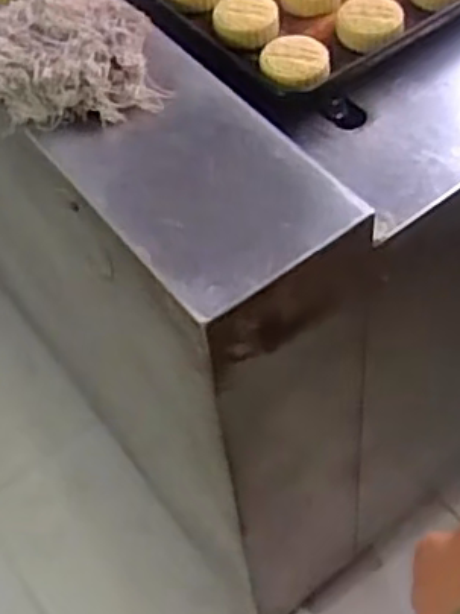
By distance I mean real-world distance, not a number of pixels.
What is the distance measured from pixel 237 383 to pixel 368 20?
0.40 metres

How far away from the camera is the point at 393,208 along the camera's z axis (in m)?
0.80

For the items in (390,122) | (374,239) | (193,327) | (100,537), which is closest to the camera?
(193,327)

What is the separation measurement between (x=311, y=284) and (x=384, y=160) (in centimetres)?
18.0

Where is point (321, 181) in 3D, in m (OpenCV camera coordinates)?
(0.078, -0.108, 0.749)

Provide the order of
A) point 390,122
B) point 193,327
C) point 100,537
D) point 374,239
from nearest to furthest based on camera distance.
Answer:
1. point 193,327
2. point 374,239
3. point 390,122
4. point 100,537

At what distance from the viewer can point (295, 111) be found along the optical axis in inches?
33.75

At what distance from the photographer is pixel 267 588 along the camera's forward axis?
4.064 feet

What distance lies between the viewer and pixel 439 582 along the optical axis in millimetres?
689

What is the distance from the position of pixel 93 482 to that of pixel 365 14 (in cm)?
95.3

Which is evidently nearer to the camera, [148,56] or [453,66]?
[148,56]

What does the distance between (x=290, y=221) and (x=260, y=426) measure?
24.2cm

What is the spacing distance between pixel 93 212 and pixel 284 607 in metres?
0.79

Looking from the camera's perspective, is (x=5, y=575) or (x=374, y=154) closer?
(x=374, y=154)

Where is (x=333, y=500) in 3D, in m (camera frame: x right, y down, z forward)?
(0.129, 0.234, 1.123)

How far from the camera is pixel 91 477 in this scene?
5.076ft

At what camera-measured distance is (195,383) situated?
2.584 feet

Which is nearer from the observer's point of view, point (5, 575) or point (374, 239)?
point (374, 239)

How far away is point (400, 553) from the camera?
148.5cm

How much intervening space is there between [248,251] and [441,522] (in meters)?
0.95

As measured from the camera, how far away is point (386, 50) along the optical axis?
34.11 inches

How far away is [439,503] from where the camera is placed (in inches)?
59.31

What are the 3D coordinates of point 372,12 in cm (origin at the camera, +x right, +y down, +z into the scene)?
(14.9, -30.6, 88.9)
